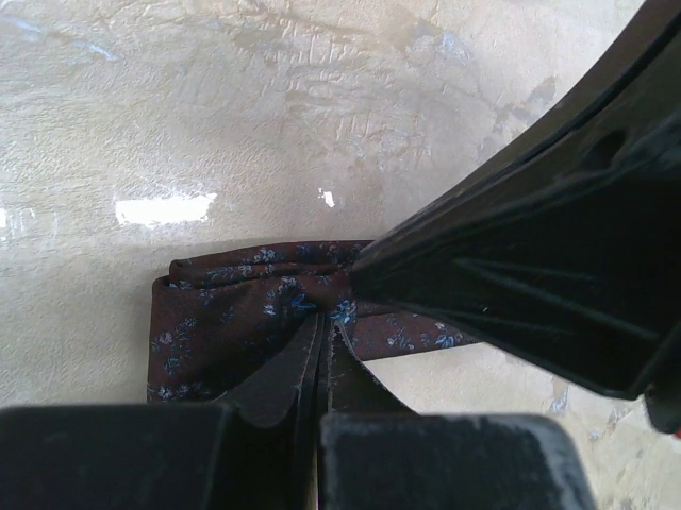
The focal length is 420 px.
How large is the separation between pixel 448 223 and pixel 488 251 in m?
0.012

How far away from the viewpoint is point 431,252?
11.0 centimetres

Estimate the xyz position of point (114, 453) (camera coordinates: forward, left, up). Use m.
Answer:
(0.031, 0.017, -0.015)

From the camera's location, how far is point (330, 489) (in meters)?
0.029

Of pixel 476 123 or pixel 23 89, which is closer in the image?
pixel 23 89

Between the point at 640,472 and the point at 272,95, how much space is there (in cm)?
35.7

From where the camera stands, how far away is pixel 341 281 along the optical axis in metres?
0.147

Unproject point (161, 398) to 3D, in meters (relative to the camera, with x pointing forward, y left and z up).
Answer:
(0.123, 0.056, -0.042)

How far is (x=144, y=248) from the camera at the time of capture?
0.429 ft

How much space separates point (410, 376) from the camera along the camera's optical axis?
0.616 feet

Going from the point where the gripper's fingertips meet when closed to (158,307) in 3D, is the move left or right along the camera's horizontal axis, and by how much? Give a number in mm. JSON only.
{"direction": "left", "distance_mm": 48}

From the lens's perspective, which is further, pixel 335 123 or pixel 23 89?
pixel 335 123

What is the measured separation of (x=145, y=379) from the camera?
0.130 metres

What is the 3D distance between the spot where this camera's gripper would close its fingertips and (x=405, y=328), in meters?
0.043

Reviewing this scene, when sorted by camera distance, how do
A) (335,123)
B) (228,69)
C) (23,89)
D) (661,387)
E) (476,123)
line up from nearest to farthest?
(661,387), (23,89), (228,69), (335,123), (476,123)

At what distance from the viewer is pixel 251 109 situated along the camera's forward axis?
0.151 m

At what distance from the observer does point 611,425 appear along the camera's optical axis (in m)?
0.281

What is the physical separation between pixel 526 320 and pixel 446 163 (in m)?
0.109

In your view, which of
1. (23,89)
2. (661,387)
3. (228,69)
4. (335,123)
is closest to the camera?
(661,387)

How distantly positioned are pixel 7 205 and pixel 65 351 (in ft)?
0.143

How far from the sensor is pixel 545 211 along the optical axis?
0.086m

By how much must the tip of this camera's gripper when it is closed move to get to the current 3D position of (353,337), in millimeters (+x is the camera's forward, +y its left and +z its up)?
(15, -11, -7)

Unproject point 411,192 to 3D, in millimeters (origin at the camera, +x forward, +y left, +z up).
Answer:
(190, -29, 30)

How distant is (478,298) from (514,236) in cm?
2.4

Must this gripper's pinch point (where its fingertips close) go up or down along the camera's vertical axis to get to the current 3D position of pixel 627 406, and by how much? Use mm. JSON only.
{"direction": "down", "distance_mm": 81}

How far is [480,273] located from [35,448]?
0.316 feet

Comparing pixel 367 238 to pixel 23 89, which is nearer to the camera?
pixel 23 89
